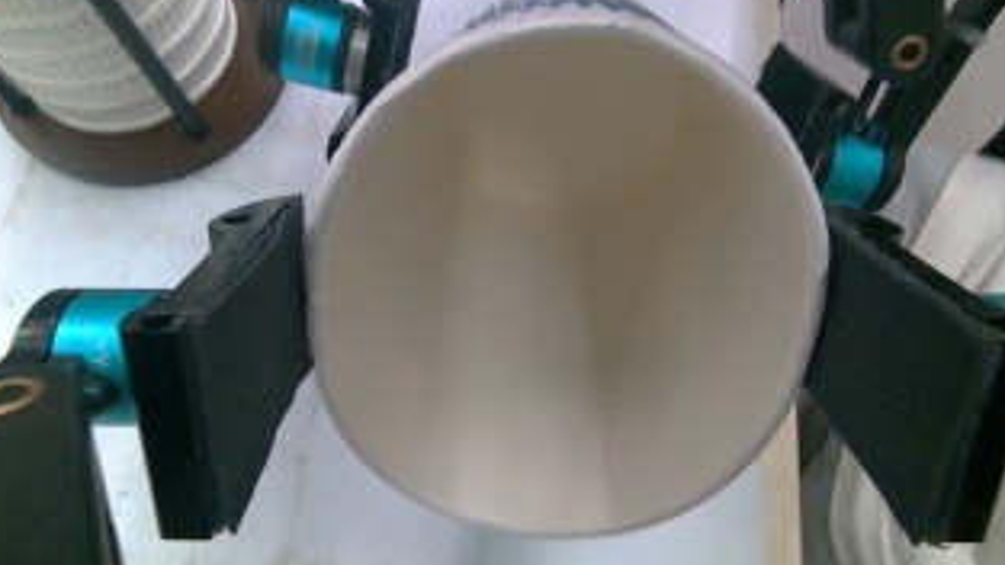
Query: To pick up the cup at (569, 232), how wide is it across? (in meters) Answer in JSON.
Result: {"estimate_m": 0.066}
